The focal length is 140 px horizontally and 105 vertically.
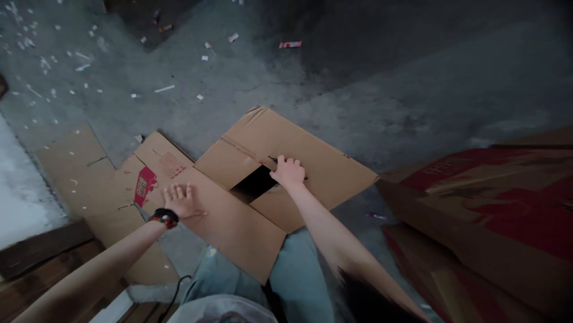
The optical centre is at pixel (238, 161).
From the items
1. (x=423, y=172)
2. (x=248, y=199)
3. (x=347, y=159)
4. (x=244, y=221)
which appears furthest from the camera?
(x=423, y=172)

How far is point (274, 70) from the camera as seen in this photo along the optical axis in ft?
2.720

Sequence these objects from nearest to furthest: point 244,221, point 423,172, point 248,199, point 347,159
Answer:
point 347,159
point 244,221
point 248,199
point 423,172

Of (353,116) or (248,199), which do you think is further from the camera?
(353,116)

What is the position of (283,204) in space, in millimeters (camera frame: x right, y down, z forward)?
(154, 196, 481)

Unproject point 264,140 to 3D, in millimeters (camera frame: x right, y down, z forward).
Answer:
(84, -89, 449)

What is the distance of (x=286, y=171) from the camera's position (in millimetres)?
397

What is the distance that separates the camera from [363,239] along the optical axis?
40.49 inches

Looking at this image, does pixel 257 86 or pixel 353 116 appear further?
pixel 257 86

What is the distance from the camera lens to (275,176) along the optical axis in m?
0.427

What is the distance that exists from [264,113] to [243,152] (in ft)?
0.567

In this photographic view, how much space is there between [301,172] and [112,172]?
171.9cm

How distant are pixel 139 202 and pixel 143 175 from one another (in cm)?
39.5

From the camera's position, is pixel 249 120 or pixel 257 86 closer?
pixel 249 120

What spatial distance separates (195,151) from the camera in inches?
41.99

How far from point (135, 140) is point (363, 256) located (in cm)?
149.3

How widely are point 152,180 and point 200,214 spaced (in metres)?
1.045

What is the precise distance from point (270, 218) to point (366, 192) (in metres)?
0.794

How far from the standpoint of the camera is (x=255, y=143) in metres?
0.458

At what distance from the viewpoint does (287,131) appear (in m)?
0.427

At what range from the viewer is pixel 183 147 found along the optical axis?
1.084 meters

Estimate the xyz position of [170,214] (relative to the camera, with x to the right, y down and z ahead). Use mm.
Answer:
(-161, 166, 332)

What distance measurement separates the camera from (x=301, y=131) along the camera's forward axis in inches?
16.44
